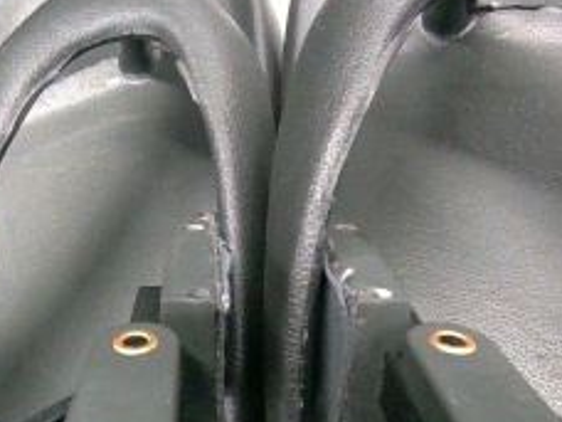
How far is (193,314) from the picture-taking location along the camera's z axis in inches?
3.09

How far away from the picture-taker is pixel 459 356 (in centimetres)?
7.2

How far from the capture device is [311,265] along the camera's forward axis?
92mm

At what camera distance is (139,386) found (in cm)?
6.3

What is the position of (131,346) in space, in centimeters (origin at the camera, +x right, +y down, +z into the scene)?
(-2.1, 1.9, 7.2)

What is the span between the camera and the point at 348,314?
0.08m

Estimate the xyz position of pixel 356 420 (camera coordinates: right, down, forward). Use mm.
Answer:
(11, 32, 82)

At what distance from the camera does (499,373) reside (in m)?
0.07

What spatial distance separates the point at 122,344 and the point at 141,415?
1.5 cm

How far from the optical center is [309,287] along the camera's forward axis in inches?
3.61

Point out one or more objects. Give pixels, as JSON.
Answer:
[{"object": "sandals", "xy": [560, 240]}]

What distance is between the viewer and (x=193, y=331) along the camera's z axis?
7.9cm
